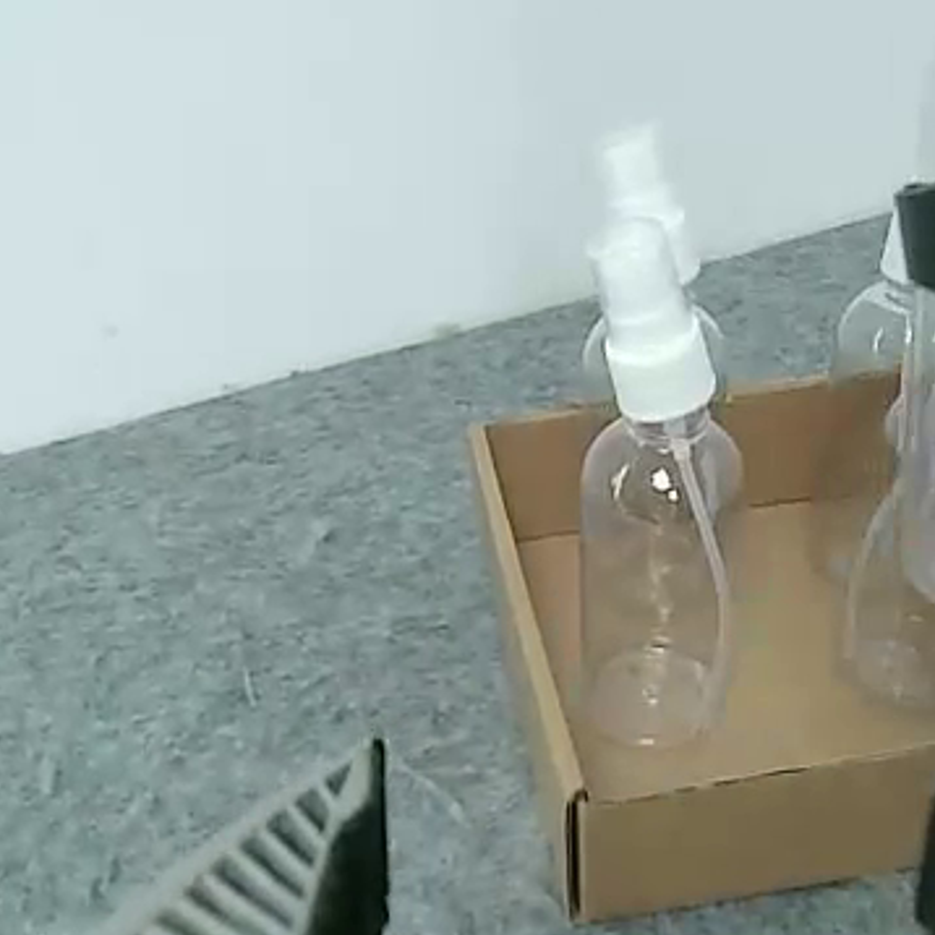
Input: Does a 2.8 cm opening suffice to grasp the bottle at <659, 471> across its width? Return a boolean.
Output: False
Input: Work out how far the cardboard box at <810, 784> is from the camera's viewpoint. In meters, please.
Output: Around 0.266 m.
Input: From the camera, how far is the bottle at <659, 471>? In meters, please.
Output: Around 0.280 m.
